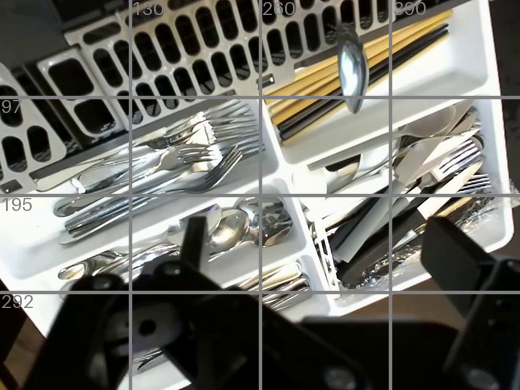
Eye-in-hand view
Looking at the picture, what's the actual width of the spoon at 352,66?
1.6 cm.

